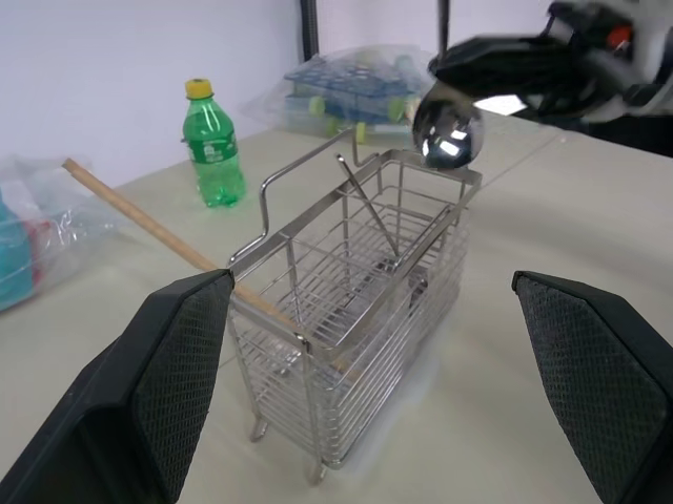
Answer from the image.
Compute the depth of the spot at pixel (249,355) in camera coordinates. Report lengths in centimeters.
25.1 cm
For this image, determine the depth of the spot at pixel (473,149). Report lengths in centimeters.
23.1 cm
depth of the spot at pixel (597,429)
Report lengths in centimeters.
7.1 cm
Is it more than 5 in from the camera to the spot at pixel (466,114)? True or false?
True
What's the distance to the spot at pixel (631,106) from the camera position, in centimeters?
22.7 cm
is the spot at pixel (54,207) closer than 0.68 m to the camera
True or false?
True
